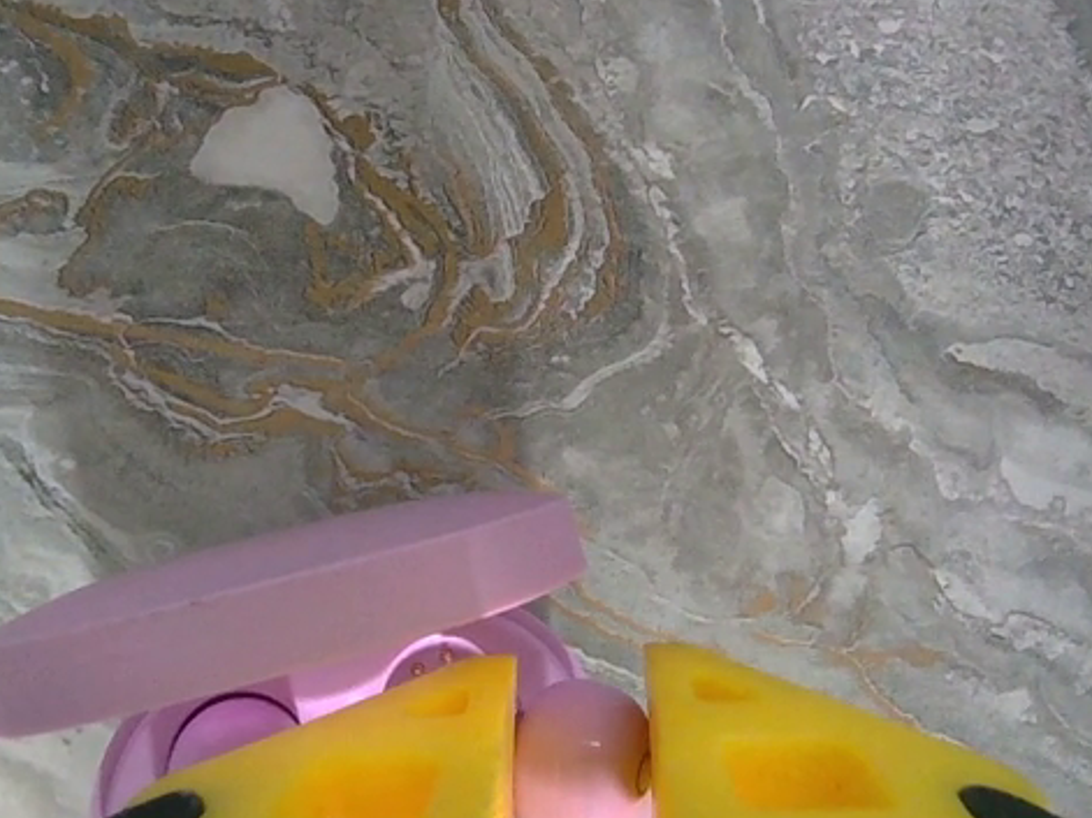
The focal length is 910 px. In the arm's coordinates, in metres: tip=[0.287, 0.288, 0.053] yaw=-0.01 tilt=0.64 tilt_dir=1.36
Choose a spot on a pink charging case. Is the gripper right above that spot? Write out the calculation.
Pink charging case: pixel (221, 647)
Where the gripper would land: (581, 695)
Offset right in the image ≈ -0.032 m
Offset up in the image ≈ 0.008 m
Image right, in the arm's axes = (cos(yaw), sin(yaw)) = (cos(-0.01), sin(-0.01)) = (1.000, -0.010)
Image up, in the arm's axes = (-sin(yaw), cos(yaw)) = (0.010, 1.000)
Move = offset right × image right + offset up × image up = -0.032 × (1.000, -0.010) + 0.008 × (0.010, 1.000) = (-0.032, 0.008) m
New position = tip + move = (0.287, 0.288) + (-0.032, 0.008) = (0.255, 0.296) m
Length of the move = √((-0.032)² + 0.008²) = 0.033 m
Lined up (within 0.02 m)? 0.033 ≥ 0.02, so no
